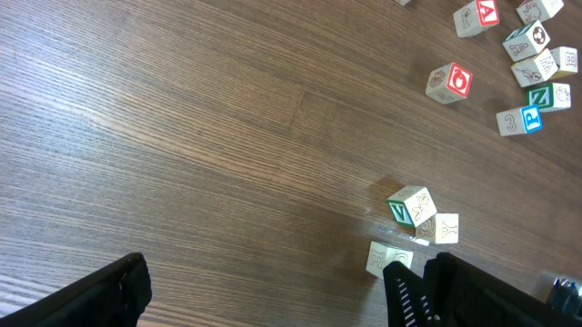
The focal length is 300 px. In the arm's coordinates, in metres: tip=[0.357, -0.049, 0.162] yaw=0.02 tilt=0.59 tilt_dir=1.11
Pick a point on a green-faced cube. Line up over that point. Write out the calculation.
Green-faced cube: pixel (548, 95)
Where the gripper would land: (231, 213)
Offset right in the image ≈ 0.375 m
Offset up in the image ≈ 0.136 m
Image right, in the arm's axes = (cos(yaw), sin(yaw)) = (cos(0.02), sin(0.02)) = (1.000, 0.020)
Image up, in the arm's axes = (-sin(yaw), cos(yaw)) = (-0.020, 1.000)
Move = offset right × image right + offset up × image up = 0.375 × (1.000, 0.020) + 0.136 × (-0.020, 1.000) = (0.372, 0.144) m
New position = tip + move = (0.357, -0.049) + (0.372, 0.144) = (0.729, 0.095) m
Length of the move = √(0.372² + 0.144²) = 0.399 m
Already lined up (within 0.02 m)? 0.399 ≥ 0.02, so no
